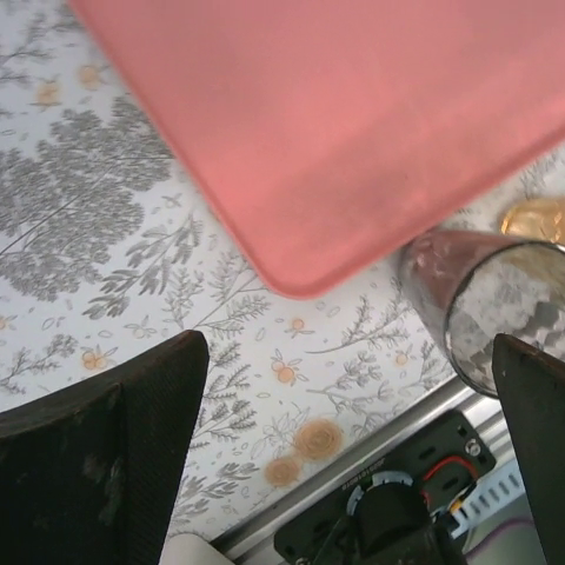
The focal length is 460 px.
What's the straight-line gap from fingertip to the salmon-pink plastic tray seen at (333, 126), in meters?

0.211

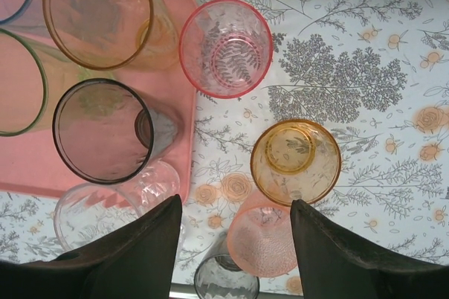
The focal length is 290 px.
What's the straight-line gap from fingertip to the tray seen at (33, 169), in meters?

0.373

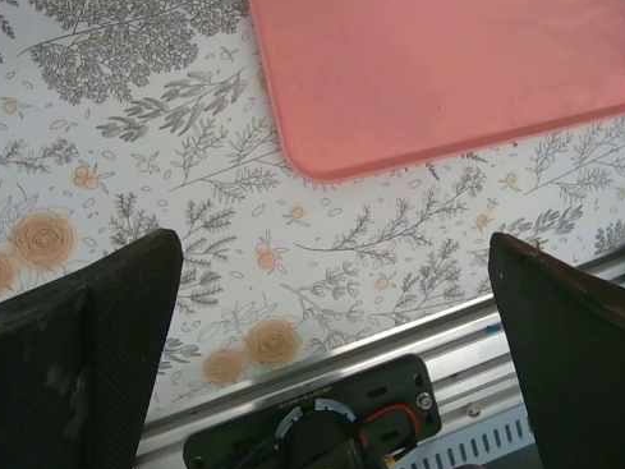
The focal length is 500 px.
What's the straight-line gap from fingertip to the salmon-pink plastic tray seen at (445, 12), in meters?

0.289

